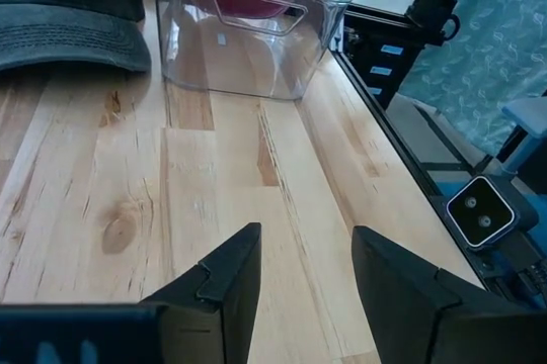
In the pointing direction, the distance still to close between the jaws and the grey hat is 16.9 centimetres.
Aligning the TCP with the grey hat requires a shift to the left.
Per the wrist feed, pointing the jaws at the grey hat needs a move up.
